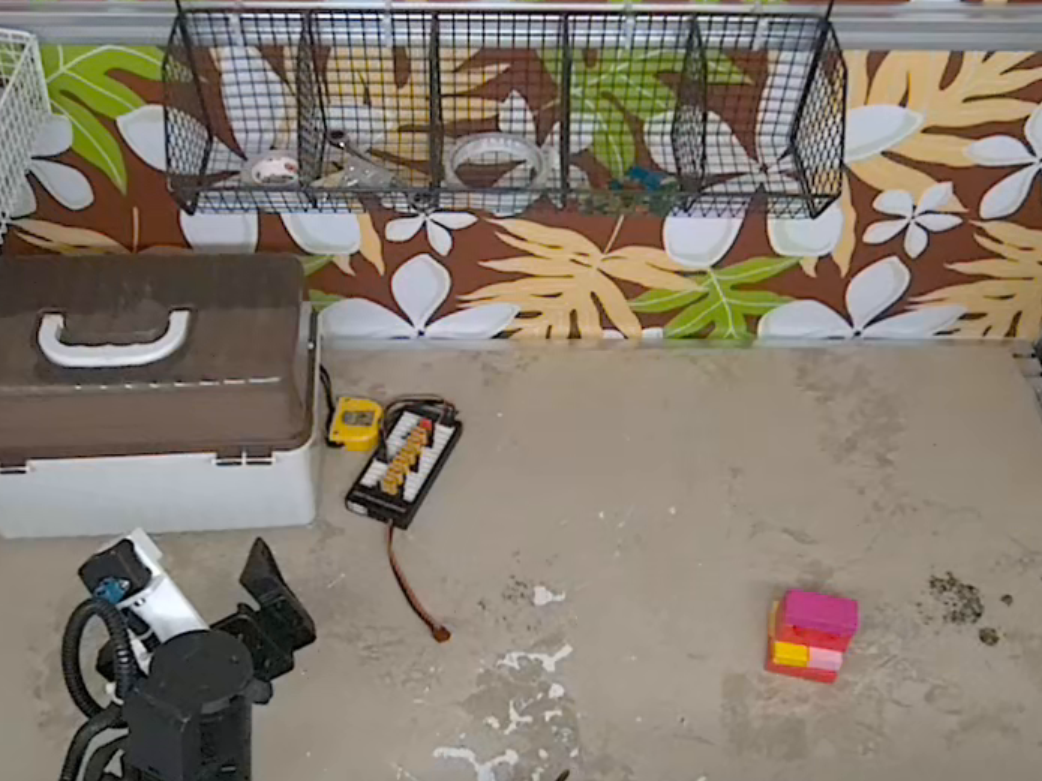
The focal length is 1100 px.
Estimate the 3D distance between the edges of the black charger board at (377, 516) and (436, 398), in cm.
14.9
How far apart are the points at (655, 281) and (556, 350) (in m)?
0.139
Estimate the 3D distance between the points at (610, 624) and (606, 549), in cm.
8.3
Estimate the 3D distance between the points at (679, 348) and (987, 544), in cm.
38.3
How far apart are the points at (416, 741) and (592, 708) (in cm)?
15.6
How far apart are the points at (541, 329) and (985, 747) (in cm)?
61.9
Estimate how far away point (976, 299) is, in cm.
122.5
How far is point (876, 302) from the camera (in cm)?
122.5
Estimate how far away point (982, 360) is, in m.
1.243
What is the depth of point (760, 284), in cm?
121.5
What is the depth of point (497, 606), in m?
1.019
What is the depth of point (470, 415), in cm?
116.3
